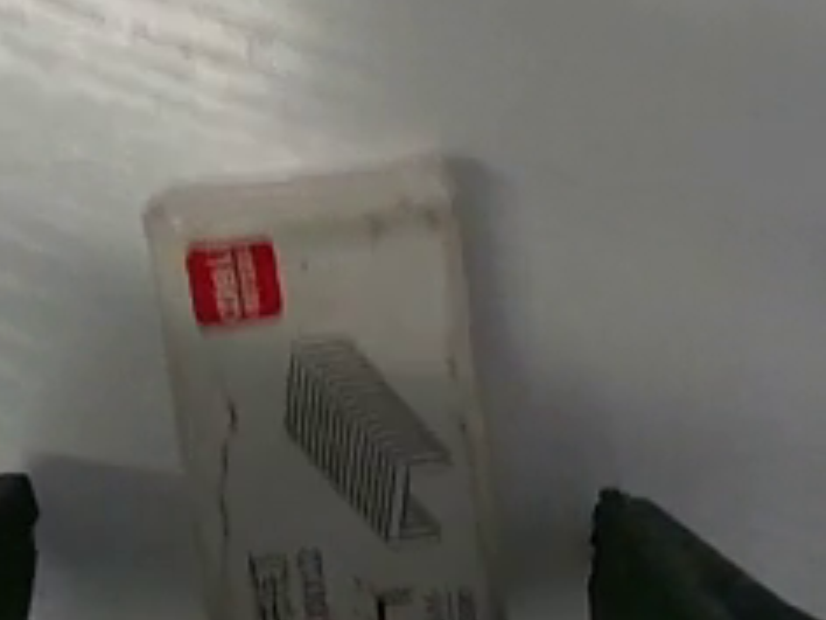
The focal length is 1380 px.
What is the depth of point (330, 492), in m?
0.14
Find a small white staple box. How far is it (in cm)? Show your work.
Location: (313, 292)
Opposite edges: (182, 451), (480, 414)
Span in the image = √((480 - 182)² + (451 - 414)²) = 300 px
True span ≈ 3.0 cm
Depth = focal length × true span / span in the image = 1380 × 3.0 / 300 = 13.8 cm
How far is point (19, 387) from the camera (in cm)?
15.3
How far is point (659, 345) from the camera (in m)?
0.15
